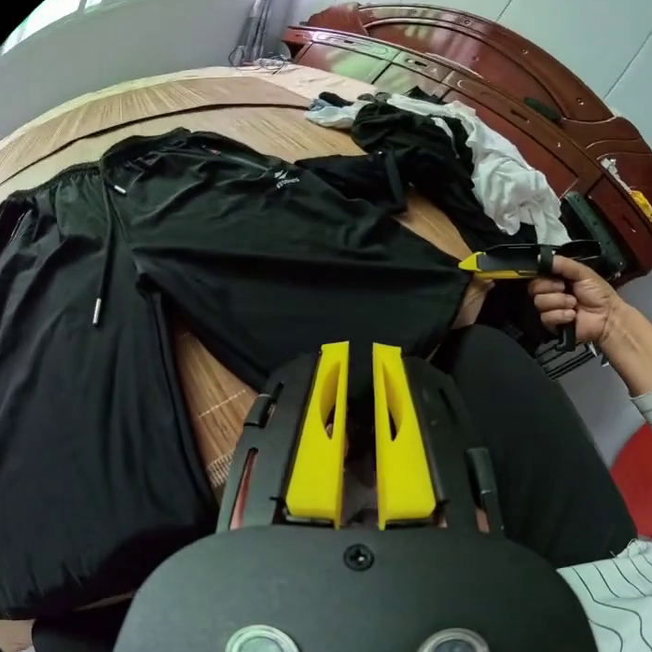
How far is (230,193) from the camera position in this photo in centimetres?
55.1

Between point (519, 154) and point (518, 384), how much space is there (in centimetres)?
108.3

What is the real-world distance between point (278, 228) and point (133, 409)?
405mm

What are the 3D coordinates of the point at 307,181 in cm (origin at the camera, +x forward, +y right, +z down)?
(60.6, -5.3, -35.7)

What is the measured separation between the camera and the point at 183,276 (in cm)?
39.4

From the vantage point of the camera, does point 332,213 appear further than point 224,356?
Yes

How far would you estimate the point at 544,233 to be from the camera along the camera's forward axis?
75.5 centimetres

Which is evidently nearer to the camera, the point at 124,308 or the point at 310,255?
the point at 124,308

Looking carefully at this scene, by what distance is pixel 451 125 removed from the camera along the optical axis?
0.823m

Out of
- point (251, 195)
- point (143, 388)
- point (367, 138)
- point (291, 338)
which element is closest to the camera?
point (143, 388)

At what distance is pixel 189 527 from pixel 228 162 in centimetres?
73.7

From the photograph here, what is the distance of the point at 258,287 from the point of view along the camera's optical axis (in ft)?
1.388

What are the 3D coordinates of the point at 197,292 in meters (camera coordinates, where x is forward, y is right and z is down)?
(0.387, -0.200, -0.055)

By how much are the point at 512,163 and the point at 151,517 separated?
4.462ft

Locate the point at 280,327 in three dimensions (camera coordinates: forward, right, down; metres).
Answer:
(0.391, -0.068, 0.002)

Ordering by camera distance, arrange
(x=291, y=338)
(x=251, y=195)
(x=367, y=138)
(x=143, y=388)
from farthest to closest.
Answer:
(x=367, y=138) > (x=251, y=195) > (x=291, y=338) > (x=143, y=388)

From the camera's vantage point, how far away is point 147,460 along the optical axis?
0.792 feet

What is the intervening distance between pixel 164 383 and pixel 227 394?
8.1 centimetres

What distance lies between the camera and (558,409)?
310mm

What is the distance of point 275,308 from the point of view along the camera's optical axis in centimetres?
41.0

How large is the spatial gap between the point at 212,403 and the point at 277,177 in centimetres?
52.7

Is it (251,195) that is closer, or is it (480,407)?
(480,407)

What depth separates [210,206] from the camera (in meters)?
0.519
